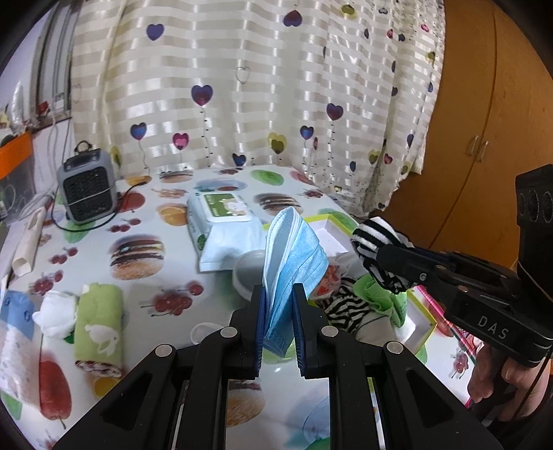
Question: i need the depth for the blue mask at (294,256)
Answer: 4.8in.

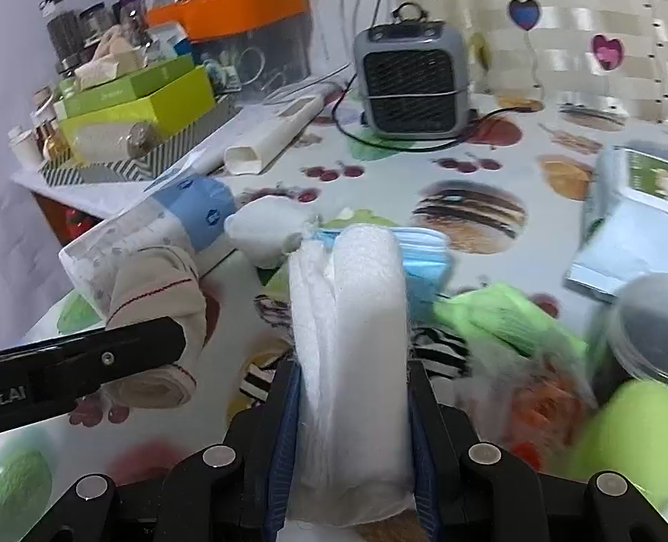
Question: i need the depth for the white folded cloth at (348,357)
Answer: 4.4in.

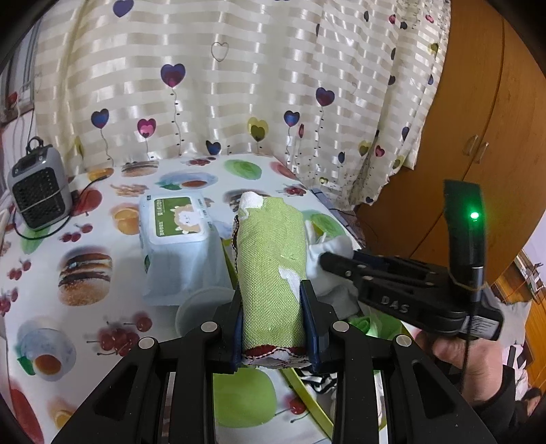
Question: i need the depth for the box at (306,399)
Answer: 5.8in.

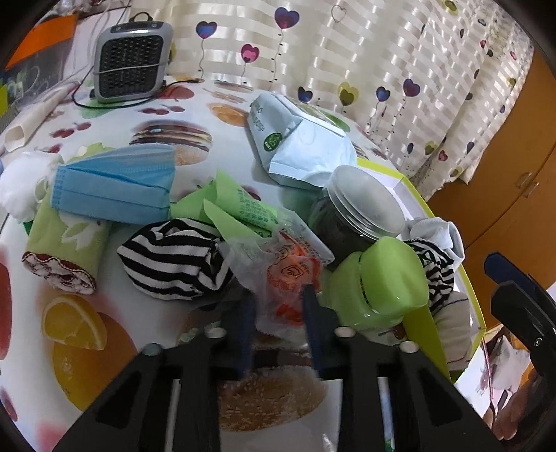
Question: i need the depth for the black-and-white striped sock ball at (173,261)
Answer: 4.0in.

